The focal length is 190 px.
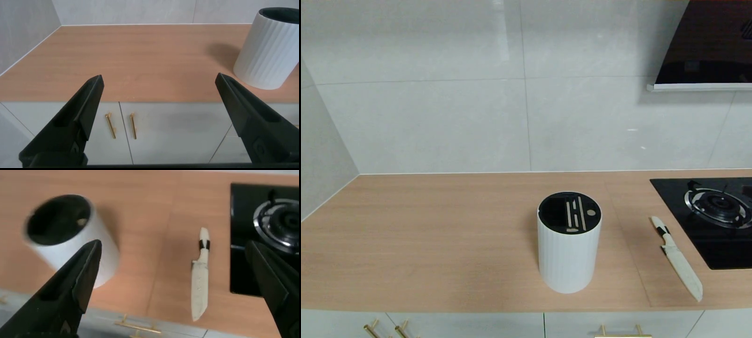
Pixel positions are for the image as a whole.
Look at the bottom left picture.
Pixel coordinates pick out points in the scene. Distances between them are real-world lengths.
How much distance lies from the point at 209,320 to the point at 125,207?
46.4 cm

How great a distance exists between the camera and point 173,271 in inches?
20.46

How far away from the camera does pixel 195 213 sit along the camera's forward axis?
0.63 metres

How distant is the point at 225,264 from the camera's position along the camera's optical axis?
1.674 ft

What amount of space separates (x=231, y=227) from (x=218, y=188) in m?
0.19

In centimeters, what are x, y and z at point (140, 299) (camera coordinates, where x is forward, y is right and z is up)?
(48.9, -2.2, -11.5)

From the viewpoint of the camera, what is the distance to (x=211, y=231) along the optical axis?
576mm

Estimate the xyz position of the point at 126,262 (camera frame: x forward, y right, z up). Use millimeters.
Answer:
(558, -67, -23)

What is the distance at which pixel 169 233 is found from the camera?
0.60 m

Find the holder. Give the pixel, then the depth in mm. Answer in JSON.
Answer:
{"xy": [70, 237], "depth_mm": 380}

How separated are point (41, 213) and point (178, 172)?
0.54 m

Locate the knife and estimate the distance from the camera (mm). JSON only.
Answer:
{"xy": [199, 279], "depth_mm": 482}

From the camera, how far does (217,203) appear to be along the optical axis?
63.9 cm

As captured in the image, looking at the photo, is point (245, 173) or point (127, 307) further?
point (245, 173)

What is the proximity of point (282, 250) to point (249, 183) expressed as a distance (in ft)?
0.98

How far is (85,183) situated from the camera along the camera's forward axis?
31.60 inches

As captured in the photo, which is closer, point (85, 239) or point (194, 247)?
point (85, 239)

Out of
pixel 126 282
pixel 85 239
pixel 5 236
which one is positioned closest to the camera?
pixel 85 239

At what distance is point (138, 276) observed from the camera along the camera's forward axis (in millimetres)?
527
